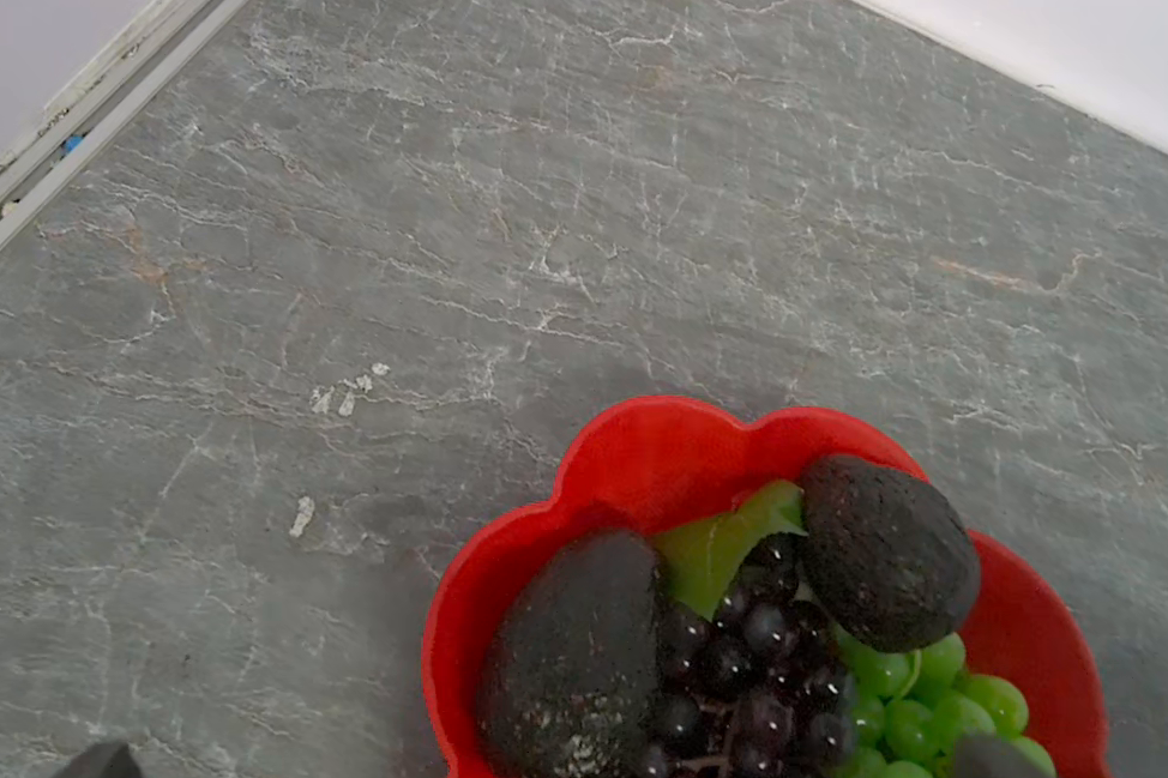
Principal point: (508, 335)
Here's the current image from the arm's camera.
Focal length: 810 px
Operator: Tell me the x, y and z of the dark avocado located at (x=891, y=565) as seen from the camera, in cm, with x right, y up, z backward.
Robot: [11.5, -6.8, -25.2]
